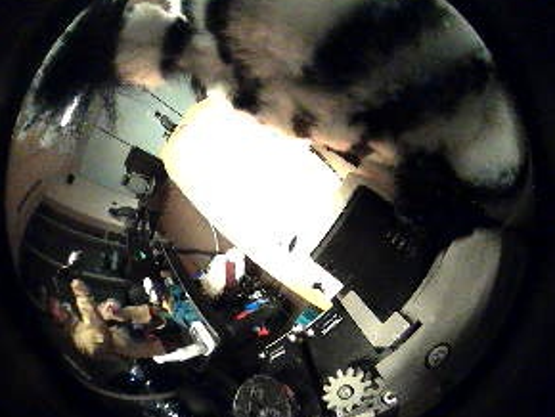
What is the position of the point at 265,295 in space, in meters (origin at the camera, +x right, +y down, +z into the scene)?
(-0.088, 0.664, 1.007)

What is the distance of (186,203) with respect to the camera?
8.107ft

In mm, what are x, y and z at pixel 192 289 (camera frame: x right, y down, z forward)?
(-469, 468, 675)

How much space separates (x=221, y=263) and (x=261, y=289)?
1.399 feet

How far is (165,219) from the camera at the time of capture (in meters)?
2.813

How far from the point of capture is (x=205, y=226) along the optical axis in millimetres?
2009

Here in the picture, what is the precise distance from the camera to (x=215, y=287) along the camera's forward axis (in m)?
1.134

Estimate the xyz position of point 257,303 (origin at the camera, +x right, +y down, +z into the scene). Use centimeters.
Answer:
(-13.6, 68.1, 92.8)

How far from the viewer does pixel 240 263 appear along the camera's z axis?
1.179 m

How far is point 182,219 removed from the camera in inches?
94.50

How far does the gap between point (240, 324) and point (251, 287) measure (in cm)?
50.8

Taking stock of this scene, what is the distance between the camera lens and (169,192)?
120.97 inches

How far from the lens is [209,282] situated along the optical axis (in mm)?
1173

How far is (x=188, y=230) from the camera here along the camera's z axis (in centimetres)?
220.9
